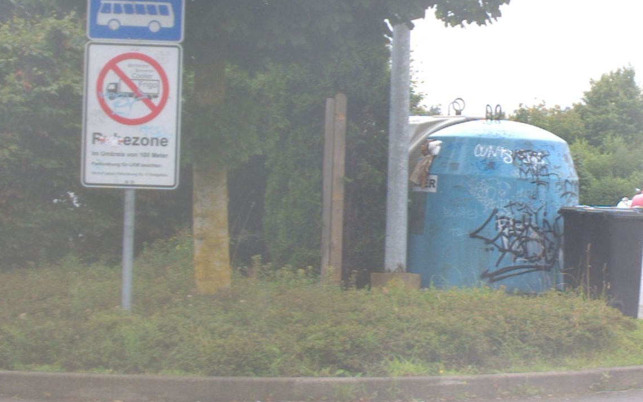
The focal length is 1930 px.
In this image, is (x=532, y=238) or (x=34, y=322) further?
(x=532, y=238)

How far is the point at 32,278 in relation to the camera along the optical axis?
14.8m

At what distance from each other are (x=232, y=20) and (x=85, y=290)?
248 cm

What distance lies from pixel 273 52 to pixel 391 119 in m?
3.65

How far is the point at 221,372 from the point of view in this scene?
37.3 feet

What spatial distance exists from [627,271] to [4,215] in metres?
5.16

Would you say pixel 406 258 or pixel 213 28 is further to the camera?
pixel 406 258

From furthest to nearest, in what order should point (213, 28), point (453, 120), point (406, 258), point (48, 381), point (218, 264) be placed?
point (453, 120), point (406, 258), point (218, 264), point (213, 28), point (48, 381)

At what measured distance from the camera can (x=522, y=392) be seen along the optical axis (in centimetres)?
1126

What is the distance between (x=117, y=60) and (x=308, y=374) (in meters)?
2.31

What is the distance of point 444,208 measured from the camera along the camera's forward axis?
16693mm

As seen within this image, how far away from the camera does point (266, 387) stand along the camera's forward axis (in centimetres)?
1084

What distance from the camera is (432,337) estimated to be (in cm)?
1174

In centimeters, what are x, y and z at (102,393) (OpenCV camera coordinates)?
(-123, 107, 1085)

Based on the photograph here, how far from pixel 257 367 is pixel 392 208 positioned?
5950 millimetres

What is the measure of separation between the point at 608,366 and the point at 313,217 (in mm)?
4712

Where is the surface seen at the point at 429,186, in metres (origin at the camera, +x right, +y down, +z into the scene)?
(0.94, -0.13, 16.80)

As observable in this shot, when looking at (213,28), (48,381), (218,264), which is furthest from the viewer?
(218,264)

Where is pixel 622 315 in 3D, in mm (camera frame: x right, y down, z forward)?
(2054, 776, 13165)

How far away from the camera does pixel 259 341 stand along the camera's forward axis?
37.6 ft

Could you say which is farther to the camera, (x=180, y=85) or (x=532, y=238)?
(x=532, y=238)

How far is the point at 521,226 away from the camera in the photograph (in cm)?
1644

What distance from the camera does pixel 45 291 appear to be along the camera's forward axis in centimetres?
1356
